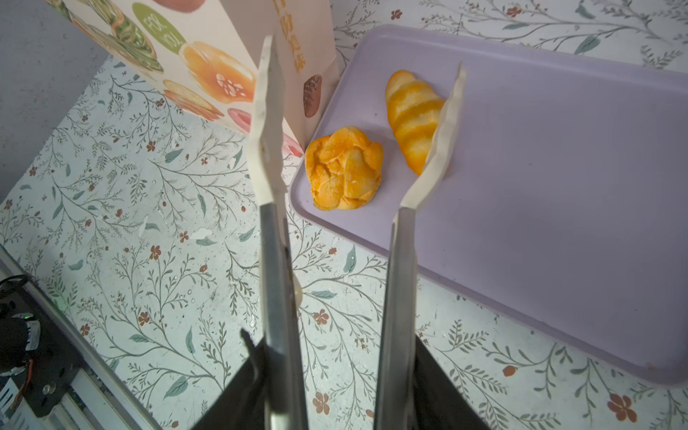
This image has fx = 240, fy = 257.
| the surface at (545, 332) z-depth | 20.7 centimetres |
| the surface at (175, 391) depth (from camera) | 27.3 centimetres |
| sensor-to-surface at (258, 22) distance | 17.1 centimetres |
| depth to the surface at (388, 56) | 32.1 centimetres |
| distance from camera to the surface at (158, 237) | 33.3 centimetres |
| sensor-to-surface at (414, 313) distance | 7.5 centimetres |
